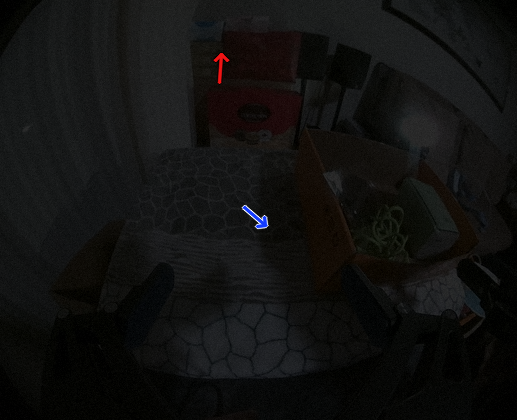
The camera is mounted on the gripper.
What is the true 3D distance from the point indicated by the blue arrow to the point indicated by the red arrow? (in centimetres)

66.7 cm

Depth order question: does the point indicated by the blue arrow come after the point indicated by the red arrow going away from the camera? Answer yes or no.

no

